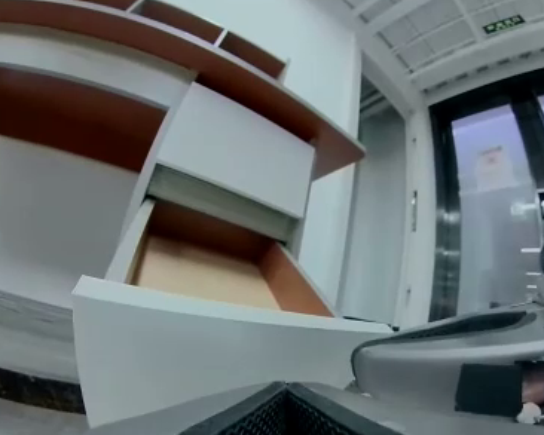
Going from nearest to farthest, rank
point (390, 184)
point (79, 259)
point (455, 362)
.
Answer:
point (455, 362) → point (79, 259) → point (390, 184)

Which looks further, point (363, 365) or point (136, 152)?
point (136, 152)

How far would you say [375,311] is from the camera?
164.2 cm

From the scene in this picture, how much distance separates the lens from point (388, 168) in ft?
6.703

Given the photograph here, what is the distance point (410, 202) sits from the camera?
1622mm

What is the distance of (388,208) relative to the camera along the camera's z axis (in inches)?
74.58

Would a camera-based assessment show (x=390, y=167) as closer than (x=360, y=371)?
No

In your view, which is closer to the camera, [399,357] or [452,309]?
[399,357]

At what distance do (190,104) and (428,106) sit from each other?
2626 mm

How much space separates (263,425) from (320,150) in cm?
41.0

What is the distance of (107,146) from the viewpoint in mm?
425

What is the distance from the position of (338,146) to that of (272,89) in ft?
0.488

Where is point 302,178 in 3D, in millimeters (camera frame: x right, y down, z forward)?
(44, -57, 330)

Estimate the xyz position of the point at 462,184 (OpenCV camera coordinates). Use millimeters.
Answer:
(1607, -365, 1598)

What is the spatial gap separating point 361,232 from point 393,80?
4.441ft

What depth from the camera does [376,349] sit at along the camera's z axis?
0.078m

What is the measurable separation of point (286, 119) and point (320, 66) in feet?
3.439

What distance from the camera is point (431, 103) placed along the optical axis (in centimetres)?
197.7

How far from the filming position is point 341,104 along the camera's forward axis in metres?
1.147

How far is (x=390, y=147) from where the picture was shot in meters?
2.106

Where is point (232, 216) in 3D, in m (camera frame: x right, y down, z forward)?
(-0.051, -0.003, 0.294)

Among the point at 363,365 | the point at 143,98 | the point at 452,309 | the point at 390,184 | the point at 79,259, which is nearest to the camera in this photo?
the point at 363,365

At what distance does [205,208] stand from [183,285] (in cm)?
10.0
